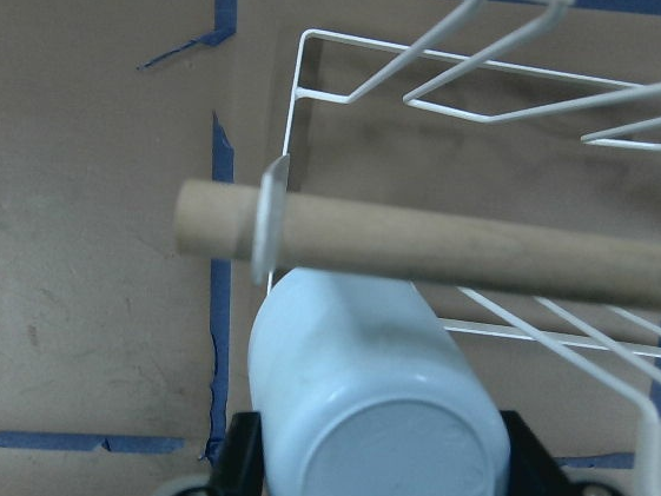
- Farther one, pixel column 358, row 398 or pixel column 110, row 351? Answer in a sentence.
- Pixel column 110, row 351 is deeper.
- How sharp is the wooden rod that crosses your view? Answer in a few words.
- Slightly blurry
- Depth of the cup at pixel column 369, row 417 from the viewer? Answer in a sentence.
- The depth is 118 millimetres.
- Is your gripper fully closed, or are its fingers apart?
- The gripper's fingers are apart, one on each side of a pale blue object.
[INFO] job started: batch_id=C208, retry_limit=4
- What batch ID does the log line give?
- The batch ID in the log line is C208.
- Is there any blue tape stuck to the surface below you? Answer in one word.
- Yes
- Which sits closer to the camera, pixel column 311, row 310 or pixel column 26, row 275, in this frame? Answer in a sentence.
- I'd say pixel column 311, row 310.
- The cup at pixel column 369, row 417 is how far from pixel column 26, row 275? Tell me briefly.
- approx 222 millimetres
